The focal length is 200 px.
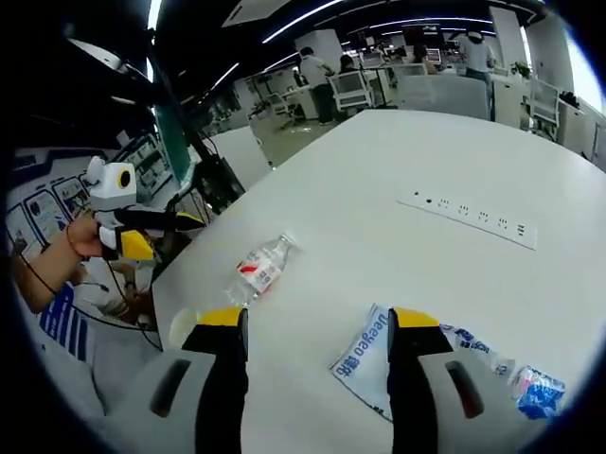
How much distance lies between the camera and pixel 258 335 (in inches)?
10.17

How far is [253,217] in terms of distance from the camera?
1.626 ft

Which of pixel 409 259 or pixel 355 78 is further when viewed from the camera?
pixel 355 78

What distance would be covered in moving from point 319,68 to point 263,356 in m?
3.594

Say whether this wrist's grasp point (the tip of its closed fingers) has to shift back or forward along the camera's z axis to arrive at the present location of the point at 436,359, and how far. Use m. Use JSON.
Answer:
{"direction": "back", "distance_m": 0.083}

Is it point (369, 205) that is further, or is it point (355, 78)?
point (355, 78)

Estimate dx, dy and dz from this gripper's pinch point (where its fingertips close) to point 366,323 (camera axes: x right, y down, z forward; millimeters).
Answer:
(52, 66, 81)

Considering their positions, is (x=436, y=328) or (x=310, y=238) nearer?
(x=436, y=328)

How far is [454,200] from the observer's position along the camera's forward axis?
1.008 feet

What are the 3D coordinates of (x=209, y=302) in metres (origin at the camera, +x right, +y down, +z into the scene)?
(-0.206, 0.161, 0.336)

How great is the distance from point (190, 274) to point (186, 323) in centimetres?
22.8

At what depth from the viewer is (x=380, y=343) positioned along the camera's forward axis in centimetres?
19.1

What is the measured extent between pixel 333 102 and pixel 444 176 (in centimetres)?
330.4

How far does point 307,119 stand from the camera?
4.082 metres

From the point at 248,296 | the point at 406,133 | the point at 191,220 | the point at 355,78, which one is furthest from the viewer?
the point at 355,78

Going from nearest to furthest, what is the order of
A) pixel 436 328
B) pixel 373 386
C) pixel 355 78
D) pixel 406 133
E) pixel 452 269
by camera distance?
pixel 436 328 < pixel 373 386 < pixel 452 269 < pixel 406 133 < pixel 355 78

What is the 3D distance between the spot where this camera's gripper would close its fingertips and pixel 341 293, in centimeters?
15.3

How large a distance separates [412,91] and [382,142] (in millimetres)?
499

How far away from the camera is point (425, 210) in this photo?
31.9 centimetres

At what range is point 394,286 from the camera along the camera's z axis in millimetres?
248

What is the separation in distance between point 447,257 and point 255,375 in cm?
32.4

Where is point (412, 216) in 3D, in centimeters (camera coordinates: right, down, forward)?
(17.4, -0.9, 32.2)

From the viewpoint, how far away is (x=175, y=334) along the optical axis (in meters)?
0.208

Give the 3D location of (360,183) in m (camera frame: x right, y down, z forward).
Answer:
(0.107, -0.085, 0.442)

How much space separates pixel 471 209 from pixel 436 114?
0.579 metres

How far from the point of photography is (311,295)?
28.4cm

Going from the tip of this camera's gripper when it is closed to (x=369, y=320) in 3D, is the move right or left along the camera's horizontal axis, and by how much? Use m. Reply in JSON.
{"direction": "right", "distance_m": 0.056}
